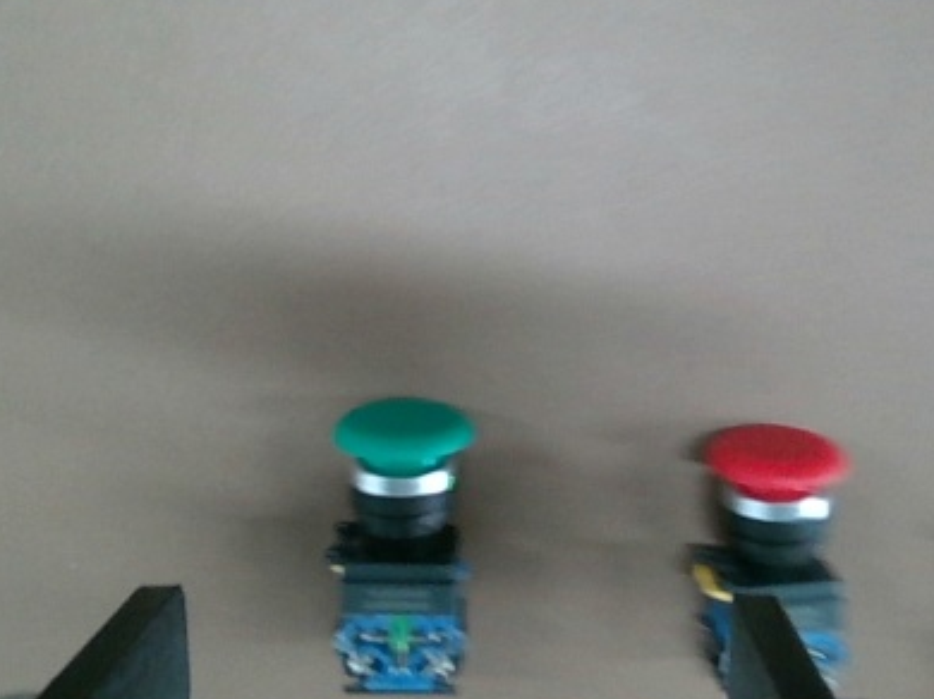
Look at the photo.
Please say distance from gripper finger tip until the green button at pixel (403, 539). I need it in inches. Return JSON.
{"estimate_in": 3.8}
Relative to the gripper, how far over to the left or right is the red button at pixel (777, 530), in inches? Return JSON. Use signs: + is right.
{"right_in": 3.2}
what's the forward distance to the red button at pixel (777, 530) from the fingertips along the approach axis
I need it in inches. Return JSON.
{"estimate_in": 3.7}
